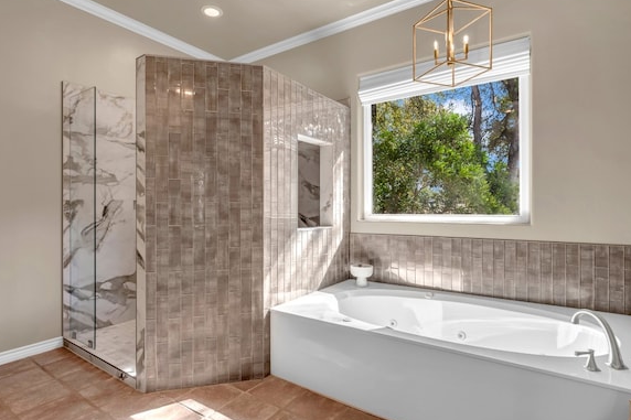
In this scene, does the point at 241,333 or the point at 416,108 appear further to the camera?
the point at 416,108

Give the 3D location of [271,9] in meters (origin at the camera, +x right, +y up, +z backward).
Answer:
(-0.37, 1.70, -2.79)

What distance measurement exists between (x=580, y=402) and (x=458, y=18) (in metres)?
2.48

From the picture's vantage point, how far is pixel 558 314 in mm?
2069

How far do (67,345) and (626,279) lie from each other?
12.6ft

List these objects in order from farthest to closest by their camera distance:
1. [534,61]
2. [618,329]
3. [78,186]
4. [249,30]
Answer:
[249,30] > [78,186] > [534,61] > [618,329]

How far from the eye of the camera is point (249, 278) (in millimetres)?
2151

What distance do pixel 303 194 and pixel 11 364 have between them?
7.82ft

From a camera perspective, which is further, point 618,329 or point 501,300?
point 501,300

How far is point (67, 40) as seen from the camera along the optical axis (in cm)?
257

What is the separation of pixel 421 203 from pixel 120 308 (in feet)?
9.07

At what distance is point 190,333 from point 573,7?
3136 mm

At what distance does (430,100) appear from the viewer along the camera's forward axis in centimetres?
275

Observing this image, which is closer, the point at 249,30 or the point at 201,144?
the point at 201,144

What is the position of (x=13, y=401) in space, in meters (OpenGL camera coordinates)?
(-1.69, -1.07, -1.89)

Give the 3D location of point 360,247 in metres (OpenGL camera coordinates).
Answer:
(0.40, -0.33, -3.01)

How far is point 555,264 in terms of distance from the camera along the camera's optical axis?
7.34 feet

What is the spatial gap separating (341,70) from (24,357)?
11.0 feet

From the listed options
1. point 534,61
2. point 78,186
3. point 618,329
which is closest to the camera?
point 618,329

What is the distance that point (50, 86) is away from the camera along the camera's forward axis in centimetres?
248

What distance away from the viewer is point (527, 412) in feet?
4.77

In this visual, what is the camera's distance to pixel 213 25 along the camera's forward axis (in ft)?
10.1

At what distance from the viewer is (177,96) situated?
6.54ft
